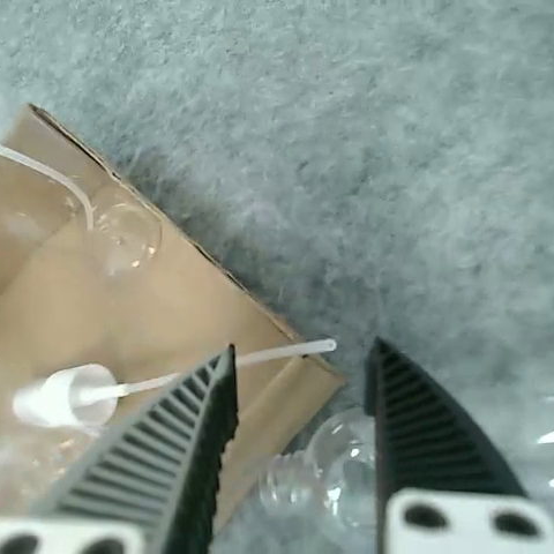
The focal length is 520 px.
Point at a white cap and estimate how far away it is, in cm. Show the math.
Location: (47, 403)
Opposite edges: (65, 369), (65, 426)
Apparent size = 426 - 369 = 57 px
Actual size: about 2.1 cm
Distance = focal length * actual size / apparent size = 520 * 2.1 / 57 = 19.2 cm
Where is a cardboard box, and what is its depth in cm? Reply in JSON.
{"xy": [22, 305], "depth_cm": 22.8}
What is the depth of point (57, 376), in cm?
19.7
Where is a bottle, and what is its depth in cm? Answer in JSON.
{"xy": [324, 479], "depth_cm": 17.5}
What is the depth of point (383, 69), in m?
0.20
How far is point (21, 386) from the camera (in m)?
0.22
